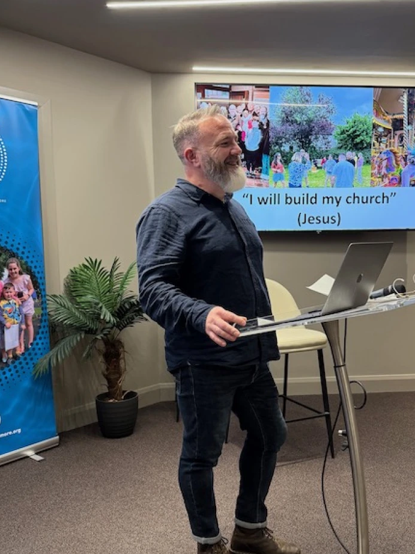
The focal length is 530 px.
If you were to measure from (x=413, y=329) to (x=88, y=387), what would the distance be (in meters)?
2.68

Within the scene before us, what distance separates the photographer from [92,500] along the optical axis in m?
2.52

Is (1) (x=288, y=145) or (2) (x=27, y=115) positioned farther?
(1) (x=288, y=145)

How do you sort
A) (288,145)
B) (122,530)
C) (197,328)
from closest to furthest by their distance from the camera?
1. (197,328)
2. (122,530)
3. (288,145)

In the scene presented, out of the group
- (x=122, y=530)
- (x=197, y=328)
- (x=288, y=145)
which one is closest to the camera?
(x=197, y=328)

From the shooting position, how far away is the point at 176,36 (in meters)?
3.37

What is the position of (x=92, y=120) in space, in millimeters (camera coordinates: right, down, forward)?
(-801, -1091, 3792)

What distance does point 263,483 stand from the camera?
1.86 metres

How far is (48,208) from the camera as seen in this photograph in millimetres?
3511

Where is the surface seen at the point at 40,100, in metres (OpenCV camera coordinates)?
(-1.01, -1.07, 3.30)

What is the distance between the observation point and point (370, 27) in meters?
3.22

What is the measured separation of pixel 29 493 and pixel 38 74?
8.31 ft

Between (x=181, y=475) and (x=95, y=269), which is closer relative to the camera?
(x=181, y=475)

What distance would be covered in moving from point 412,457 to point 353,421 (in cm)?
175

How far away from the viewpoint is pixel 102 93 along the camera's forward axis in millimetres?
3853

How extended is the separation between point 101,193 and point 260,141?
1.23m

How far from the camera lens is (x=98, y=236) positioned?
3860mm

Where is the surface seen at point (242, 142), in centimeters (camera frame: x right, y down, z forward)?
(26, -99, 394)

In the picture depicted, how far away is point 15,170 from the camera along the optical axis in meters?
3.14

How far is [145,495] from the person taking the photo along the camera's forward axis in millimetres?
2541

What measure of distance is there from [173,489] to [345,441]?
131 cm

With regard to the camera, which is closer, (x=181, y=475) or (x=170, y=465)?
(x=181, y=475)

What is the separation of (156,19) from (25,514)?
2.72m
